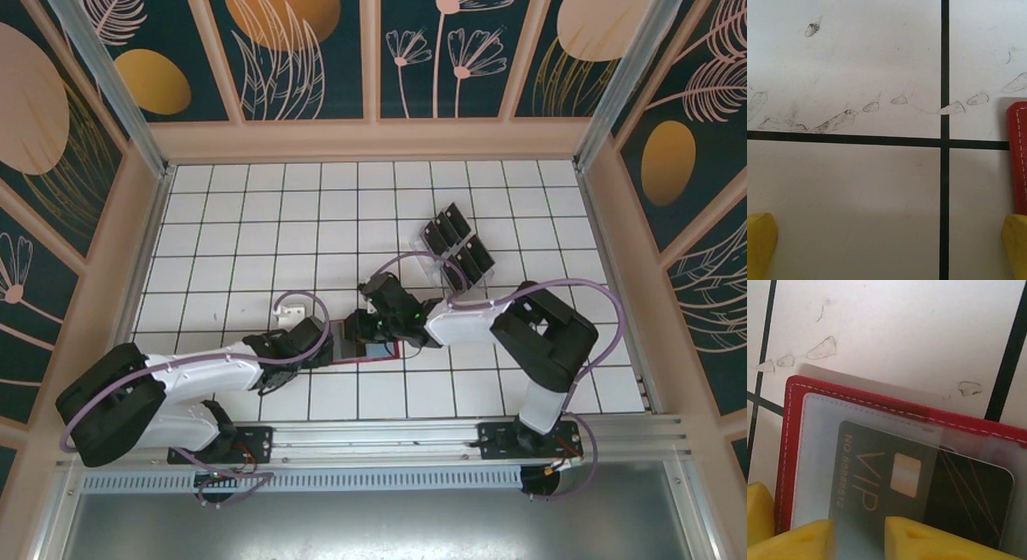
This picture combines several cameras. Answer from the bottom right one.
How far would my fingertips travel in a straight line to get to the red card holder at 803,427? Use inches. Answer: 2 in
